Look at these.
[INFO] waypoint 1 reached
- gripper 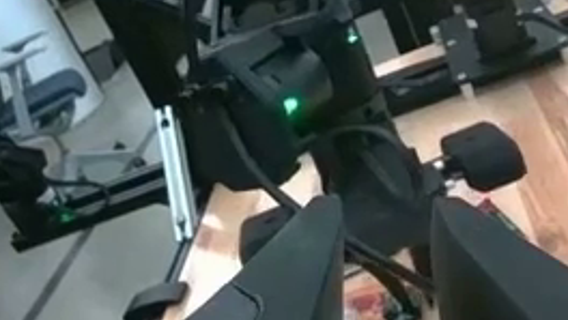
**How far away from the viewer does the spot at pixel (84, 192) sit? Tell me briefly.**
Depth: 90.5 centimeters.

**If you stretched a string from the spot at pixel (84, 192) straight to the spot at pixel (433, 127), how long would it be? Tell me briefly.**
approx 45.8 centimeters

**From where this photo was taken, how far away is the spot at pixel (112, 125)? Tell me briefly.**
352.0 centimeters from the camera.

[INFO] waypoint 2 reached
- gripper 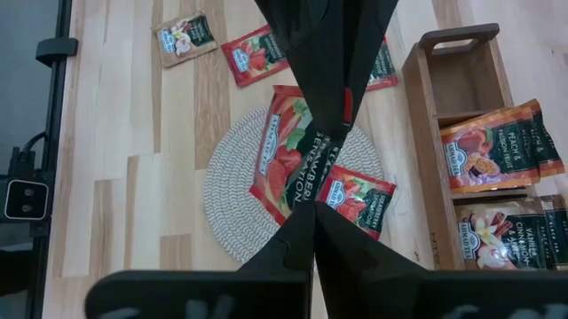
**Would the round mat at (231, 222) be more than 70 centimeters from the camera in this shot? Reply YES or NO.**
NO

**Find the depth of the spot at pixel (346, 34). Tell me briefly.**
Approximately 9.9 centimeters.

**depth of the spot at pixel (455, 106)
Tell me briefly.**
Around 31.8 centimeters.

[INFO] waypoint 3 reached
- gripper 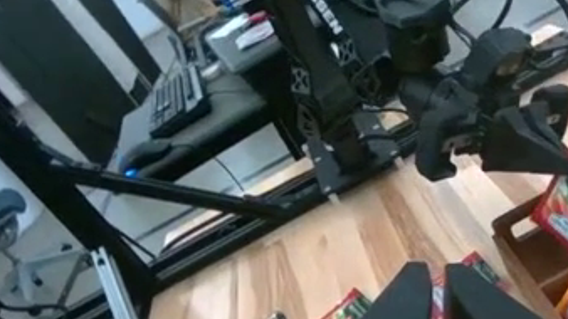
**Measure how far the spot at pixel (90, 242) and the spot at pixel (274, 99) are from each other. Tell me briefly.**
roughly 48.2 centimeters

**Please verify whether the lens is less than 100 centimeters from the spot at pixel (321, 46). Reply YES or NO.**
YES

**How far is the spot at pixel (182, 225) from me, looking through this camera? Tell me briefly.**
About 95.4 centimeters.

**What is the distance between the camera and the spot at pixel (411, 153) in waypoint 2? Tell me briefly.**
About 31.7 centimeters from the camera.

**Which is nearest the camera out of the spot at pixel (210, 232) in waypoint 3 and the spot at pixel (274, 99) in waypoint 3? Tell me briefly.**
the spot at pixel (210, 232) in waypoint 3

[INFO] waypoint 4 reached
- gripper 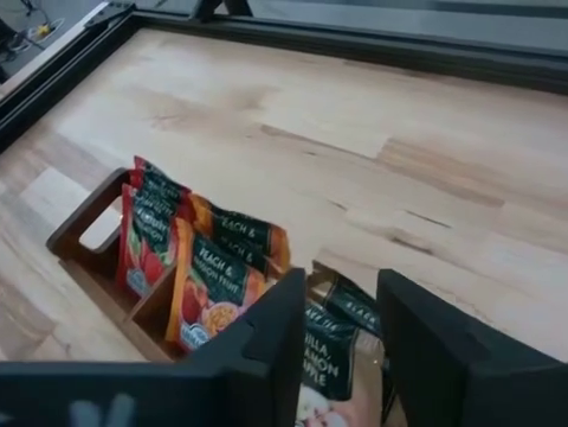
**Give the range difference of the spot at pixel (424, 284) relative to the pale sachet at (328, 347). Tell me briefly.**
6.8 centimeters behind.

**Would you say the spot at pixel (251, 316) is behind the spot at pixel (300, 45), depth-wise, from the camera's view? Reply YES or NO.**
NO

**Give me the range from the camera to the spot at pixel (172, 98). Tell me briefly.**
Maybe 41.5 centimeters.

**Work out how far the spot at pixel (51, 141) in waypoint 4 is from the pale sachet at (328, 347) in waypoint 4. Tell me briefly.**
Somewhere around 43.8 centimeters.

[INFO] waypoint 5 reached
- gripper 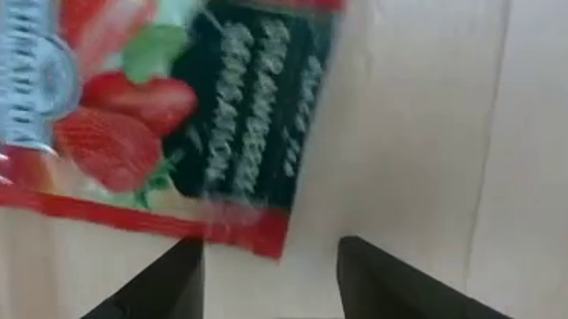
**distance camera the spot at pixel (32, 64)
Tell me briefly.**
Maybe 9.3 centimeters.

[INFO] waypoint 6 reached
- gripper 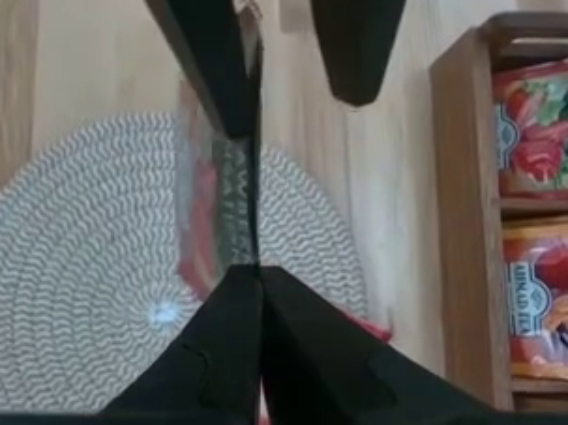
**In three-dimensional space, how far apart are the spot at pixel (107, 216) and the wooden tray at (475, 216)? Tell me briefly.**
Looks like 17.2 centimeters.

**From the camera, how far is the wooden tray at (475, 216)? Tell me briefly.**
About 28.7 centimeters from the camera.

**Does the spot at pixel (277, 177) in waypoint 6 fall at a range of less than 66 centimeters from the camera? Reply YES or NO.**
YES

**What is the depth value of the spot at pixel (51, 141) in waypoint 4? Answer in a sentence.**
It's roughly 45.2 centimeters from the lens.

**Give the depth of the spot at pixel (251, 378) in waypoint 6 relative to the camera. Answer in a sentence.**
Its depth is about 6.7 centimeters.

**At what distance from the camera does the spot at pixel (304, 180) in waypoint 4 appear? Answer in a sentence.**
It's about 28.7 centimeters away.

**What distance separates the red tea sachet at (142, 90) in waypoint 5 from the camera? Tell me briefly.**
9.6 centimeters, roughly.

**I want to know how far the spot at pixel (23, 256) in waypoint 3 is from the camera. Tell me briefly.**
Depth: 337.3 centimeters.

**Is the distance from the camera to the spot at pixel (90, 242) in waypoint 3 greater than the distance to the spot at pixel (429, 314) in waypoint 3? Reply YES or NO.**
YES

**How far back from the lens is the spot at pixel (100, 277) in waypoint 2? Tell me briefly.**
Estimated at 32.7 centimeters.

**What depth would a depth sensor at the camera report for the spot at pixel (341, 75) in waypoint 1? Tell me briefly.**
About 40.7 centimeters.

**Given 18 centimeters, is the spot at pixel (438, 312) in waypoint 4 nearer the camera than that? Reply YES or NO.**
YES

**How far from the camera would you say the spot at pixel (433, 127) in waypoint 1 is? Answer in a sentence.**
Its depth is about 69.7 centimeters.

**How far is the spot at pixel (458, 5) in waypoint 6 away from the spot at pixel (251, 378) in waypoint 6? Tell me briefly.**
Approximately 32.2 centimeters.

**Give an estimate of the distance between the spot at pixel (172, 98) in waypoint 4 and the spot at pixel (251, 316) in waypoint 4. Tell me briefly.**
roughly 38.5 centimeters

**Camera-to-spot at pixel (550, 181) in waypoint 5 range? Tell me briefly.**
Estimated at 10.9 centimeters.

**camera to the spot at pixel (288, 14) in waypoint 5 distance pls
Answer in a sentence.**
It's roughly 9.3 centimeters from the lens.

